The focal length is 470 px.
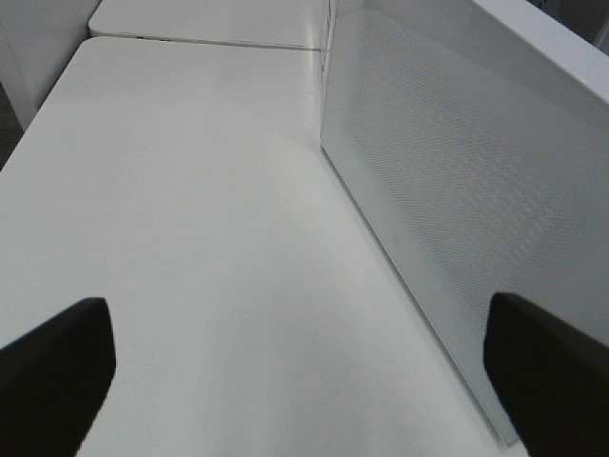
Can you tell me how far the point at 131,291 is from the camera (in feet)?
1.332

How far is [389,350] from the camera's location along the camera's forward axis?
0.382m

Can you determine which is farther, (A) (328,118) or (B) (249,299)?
(A) (328,118)

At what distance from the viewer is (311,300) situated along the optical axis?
0.409 metres

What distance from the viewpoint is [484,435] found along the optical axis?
0.342 meters

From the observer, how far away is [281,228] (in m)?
0.462

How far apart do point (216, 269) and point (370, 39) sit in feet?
0.787

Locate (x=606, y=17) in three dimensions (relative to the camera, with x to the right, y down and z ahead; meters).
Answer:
(0.295, -0.184, 0.458)

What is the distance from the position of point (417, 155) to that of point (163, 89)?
383 millimetres

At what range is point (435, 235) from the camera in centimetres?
35.7

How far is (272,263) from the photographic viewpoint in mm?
434

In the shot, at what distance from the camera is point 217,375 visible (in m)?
0.361

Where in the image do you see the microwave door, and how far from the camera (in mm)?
[476, 190], 300 mm

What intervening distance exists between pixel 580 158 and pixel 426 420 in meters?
0.221

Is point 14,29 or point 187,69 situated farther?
point 187,69

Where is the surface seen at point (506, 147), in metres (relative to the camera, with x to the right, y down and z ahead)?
(0.115, -0.034, 0.266)

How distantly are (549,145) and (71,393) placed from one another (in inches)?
9.11

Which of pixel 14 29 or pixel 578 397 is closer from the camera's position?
pixel 578 397
